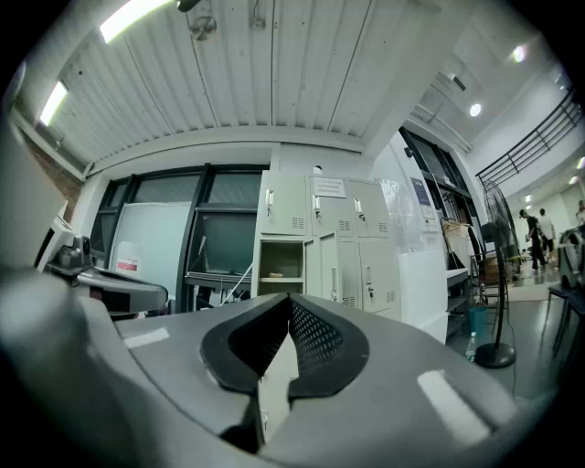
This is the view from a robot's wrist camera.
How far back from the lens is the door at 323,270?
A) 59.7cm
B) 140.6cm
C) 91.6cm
A
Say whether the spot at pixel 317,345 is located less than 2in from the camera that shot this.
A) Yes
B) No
B
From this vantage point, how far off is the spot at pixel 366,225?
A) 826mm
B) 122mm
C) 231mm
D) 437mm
A
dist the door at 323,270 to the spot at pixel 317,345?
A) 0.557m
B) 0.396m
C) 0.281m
A
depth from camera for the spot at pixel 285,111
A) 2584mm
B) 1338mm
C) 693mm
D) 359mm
B
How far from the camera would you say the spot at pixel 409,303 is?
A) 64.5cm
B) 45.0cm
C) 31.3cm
A
